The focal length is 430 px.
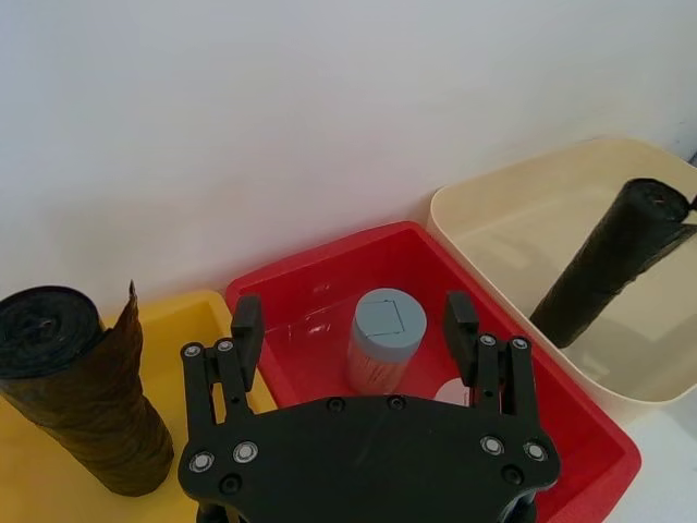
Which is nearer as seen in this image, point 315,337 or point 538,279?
point 315,337

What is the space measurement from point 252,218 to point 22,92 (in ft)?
0.50

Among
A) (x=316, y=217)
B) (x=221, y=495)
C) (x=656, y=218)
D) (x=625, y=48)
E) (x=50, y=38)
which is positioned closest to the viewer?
(x=221, y=495)

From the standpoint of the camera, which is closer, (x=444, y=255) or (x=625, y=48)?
(x=444, y=255)

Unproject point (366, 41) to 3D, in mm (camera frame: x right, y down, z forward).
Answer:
(10, -135, 271)

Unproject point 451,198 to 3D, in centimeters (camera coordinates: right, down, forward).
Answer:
(10.2, -5.6, 43.1)

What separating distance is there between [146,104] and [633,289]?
483mm

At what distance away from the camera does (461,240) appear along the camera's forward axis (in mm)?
475

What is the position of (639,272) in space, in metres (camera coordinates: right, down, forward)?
(0.205, 0.013, 0.300)

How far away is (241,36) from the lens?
0.23m

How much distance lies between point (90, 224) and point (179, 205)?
0.168 ft

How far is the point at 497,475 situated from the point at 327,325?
11.57 inches

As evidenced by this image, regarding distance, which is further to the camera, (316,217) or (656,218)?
(316,217)

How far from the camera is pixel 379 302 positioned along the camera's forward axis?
299 millimetres

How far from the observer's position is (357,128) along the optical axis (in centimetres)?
31.4

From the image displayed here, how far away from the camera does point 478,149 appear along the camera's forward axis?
0.41 metres

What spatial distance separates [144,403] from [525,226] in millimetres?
439

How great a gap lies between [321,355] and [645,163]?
0.47m

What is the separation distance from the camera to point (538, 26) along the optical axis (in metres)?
0.34

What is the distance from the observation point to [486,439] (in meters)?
0.10

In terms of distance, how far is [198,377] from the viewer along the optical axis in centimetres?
13.8

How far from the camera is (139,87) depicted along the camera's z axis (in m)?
0.22

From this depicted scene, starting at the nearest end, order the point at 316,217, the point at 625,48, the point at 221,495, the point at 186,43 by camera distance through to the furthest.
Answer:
the point at 221,495 < the point at 186,43 < the point at 316,217 < the point at 625,48
